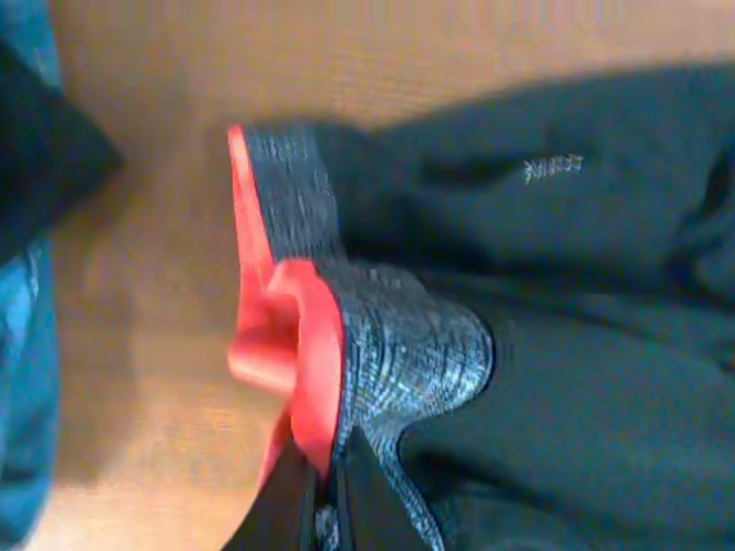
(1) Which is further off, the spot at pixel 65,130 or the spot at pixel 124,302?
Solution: The spot at pixel 124,302.
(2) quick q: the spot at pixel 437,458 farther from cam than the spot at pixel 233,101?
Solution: No.
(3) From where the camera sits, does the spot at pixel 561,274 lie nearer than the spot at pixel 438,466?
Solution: No.
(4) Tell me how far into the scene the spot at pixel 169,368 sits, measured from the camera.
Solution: Approx. 10.1 inches.
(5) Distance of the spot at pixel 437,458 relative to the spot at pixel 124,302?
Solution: Approx. 7.1 inches.
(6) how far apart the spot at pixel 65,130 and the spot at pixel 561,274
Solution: Approx. 10.4 inches.
